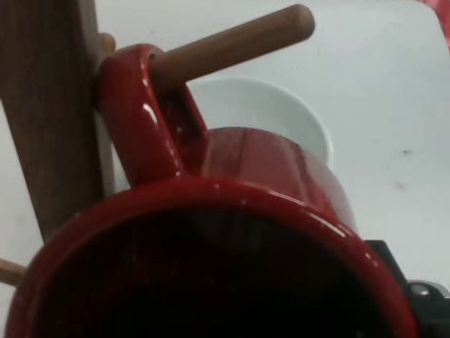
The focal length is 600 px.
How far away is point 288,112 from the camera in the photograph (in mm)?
469

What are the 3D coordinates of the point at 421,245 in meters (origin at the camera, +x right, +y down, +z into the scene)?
(0.158, 0.061, 0.477)

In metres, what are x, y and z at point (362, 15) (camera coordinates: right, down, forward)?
(0.154, -0.172, 0.665)

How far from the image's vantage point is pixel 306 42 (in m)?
0.629

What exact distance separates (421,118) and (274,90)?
178mm

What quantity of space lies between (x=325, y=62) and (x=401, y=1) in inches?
6.04

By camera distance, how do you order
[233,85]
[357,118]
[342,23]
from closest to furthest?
[233,85], [357,118], [342,23]

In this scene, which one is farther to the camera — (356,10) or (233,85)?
(356,10)

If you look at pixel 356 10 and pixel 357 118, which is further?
pixel 356 10

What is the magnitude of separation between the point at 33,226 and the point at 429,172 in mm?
333

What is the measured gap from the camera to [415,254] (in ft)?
1.545

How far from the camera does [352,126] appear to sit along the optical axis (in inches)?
21.86

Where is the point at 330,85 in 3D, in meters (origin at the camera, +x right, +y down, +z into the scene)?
(0.104, -0.082, 0.588)

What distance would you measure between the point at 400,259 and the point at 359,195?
0.066m

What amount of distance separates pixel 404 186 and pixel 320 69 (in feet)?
0.515

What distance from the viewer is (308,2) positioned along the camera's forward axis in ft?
2.211

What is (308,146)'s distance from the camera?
1.485 feet

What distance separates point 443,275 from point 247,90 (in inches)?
8.32

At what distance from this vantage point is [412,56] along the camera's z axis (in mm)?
625

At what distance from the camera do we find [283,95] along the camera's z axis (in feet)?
1.543

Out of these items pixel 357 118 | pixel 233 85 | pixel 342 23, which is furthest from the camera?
pixel 342 23

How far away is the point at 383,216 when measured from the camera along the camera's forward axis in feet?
1.615
